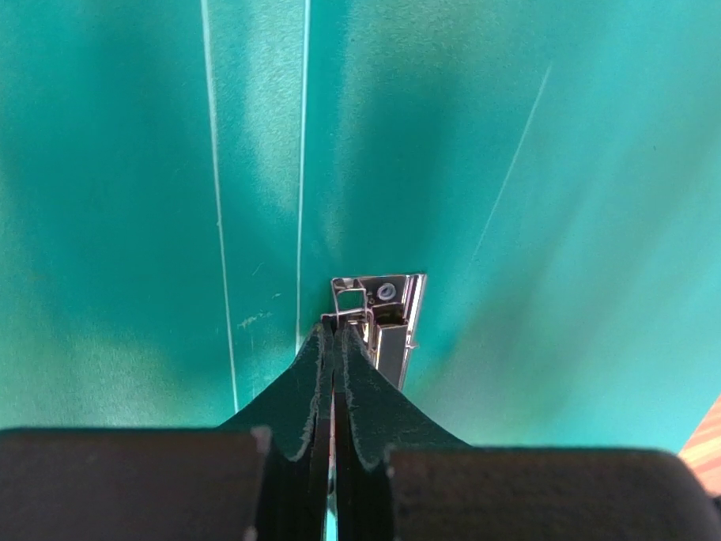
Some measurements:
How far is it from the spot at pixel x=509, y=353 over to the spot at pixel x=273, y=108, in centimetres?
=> Just about 13 centimetres.
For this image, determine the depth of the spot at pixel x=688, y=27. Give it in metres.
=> Roughly 0.14 metres.
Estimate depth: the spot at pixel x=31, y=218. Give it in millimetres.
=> It's about 100 millimetres away.
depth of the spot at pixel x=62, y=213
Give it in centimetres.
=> Looks like 10 centimetres.
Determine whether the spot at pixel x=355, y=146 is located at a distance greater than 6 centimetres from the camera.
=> yes
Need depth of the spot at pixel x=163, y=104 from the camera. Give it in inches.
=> The depth is 4 inches.
